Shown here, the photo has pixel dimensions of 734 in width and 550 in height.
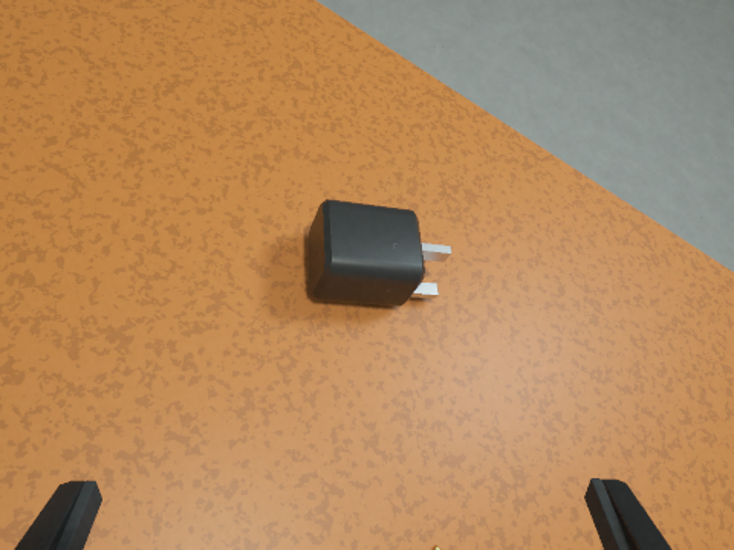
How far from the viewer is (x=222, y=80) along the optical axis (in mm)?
322

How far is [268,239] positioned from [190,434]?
9.8 cm

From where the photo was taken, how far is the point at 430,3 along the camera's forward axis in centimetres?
156.8

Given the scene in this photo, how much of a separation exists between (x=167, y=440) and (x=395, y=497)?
0.307 ft

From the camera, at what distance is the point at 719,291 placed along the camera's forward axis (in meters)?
0.364

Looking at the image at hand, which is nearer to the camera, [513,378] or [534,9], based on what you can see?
[513,378]

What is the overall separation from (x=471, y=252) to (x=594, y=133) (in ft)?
4.426

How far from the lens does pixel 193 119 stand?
0.303m

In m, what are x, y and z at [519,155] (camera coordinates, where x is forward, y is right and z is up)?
(0.368, 0.094, 0.074)

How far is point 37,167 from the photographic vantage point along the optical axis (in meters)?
0.263

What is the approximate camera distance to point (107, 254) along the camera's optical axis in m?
0.254

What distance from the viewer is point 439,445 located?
259 mm

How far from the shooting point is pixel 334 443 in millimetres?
245

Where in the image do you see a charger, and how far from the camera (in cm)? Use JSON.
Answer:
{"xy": [369, 254], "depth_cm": 25.5}

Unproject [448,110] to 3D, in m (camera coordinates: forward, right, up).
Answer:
(0.368, 0.050, 0.102)

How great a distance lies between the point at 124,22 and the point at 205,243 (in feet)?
0.475
